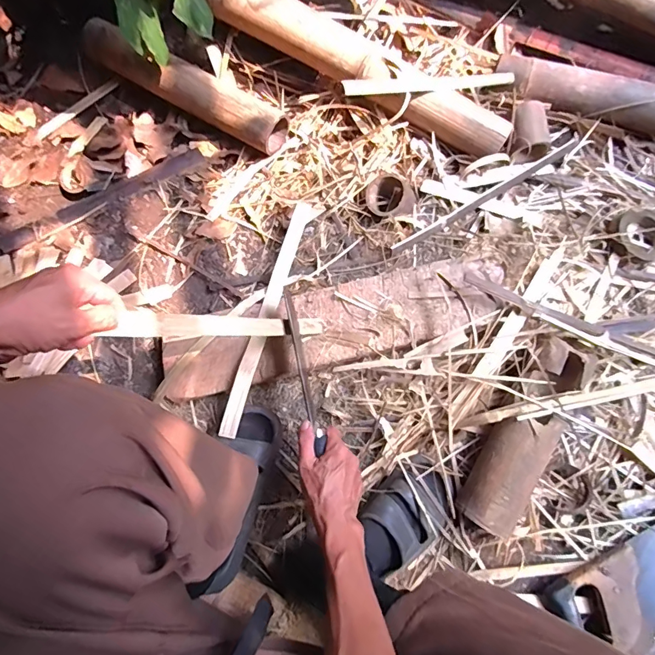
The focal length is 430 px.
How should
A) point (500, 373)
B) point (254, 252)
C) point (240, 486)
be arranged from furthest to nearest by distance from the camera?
point (254, 252) > point (500, 373) > point (240, 486)

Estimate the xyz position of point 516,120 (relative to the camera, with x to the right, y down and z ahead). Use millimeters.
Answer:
(328, -360, 747)

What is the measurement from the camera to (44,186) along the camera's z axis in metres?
0.826

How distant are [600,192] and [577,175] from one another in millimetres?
51

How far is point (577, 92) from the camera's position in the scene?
76.7 centimetres

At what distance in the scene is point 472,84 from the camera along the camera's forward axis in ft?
2.529

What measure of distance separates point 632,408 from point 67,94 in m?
1.170

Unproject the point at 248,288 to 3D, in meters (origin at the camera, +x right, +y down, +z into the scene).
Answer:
(-0.133, -0.065, 0.727)

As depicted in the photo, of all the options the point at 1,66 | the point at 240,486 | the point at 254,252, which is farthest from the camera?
the point at 1,66

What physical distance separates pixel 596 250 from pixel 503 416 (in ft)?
1.119

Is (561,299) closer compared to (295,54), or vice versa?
(561,299)

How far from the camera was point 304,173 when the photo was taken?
0.788m

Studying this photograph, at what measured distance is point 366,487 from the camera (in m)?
0.665

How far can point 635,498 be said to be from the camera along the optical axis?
0.611 meters

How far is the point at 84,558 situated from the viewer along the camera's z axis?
19.8cm

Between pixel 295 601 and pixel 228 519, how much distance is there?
25.1 cm

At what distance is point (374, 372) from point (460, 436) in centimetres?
16.4

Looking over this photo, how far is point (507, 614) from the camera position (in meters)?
0.421

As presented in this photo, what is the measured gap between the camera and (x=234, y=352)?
2.202ft

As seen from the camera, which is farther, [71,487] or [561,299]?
[561,299]

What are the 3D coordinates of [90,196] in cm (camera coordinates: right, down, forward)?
(-43.4, -23.9, 78.7)

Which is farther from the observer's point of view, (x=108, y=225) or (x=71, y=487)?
(x=108, y=225)

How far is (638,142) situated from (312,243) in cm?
62.6
